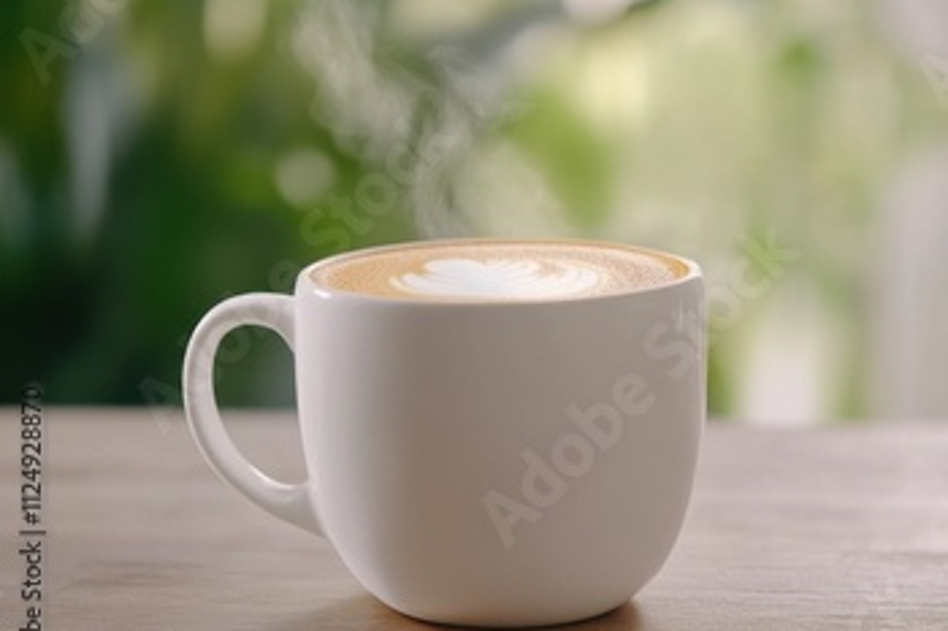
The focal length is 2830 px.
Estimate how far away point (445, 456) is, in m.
0.631
